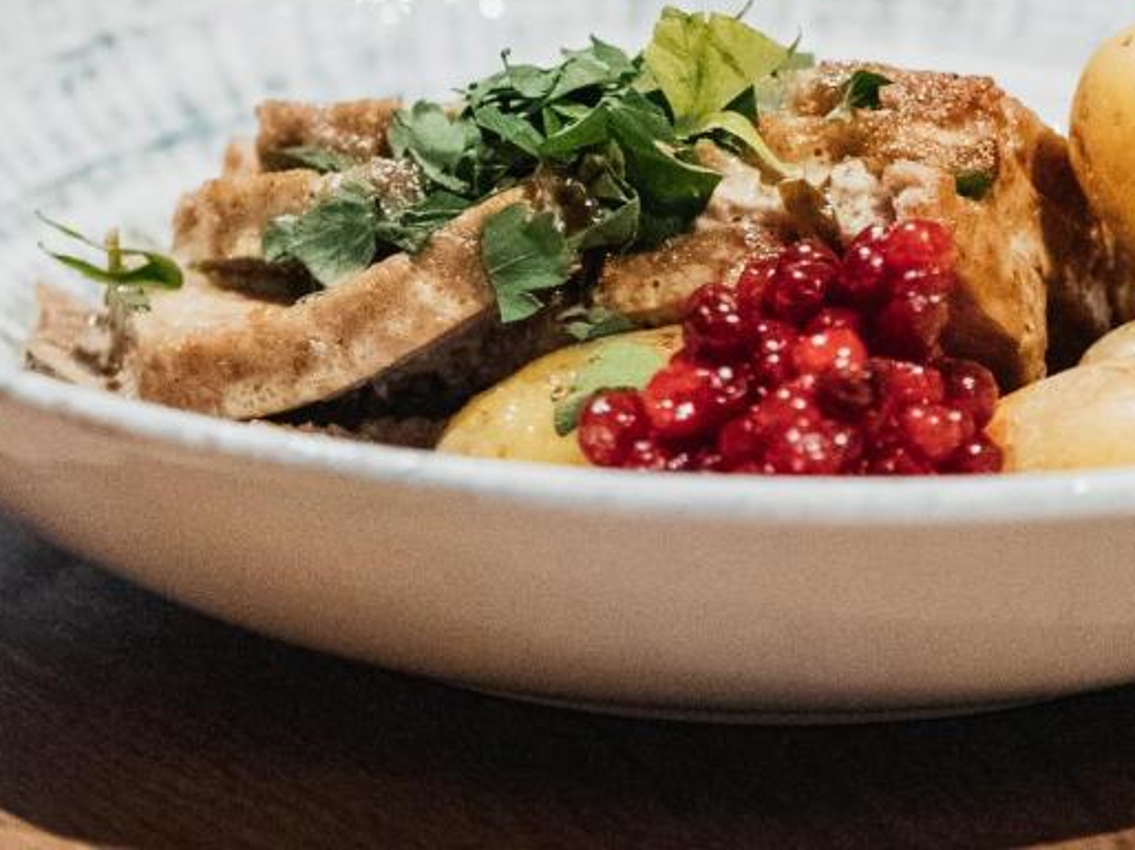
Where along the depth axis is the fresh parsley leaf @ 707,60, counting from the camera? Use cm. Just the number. 45.2
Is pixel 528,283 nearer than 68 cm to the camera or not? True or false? true
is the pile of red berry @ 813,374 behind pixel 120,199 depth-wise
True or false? false
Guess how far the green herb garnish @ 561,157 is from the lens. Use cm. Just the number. 44.6
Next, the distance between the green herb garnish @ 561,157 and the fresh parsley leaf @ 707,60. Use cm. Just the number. 2.4
